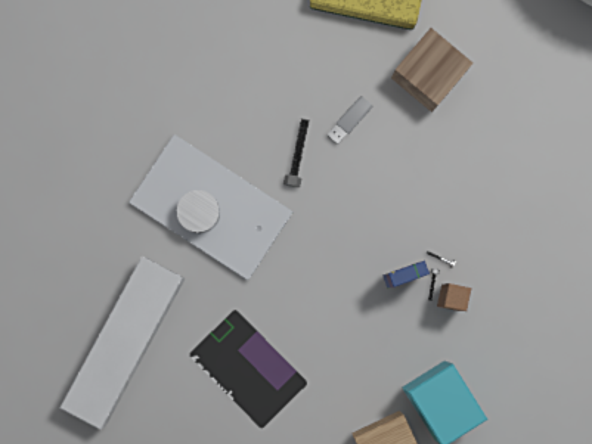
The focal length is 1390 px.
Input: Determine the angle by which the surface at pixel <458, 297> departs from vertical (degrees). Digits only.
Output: 90
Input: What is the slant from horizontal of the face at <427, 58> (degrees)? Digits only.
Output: 0
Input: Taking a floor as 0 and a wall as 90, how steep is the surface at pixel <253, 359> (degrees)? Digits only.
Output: 0
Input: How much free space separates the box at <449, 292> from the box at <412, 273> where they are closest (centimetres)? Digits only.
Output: 1.8
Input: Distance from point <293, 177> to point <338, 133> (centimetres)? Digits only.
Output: 5.3
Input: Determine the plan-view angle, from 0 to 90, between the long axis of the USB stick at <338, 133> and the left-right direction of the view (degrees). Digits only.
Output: 48
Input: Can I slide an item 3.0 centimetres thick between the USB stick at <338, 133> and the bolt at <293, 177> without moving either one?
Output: Nope.
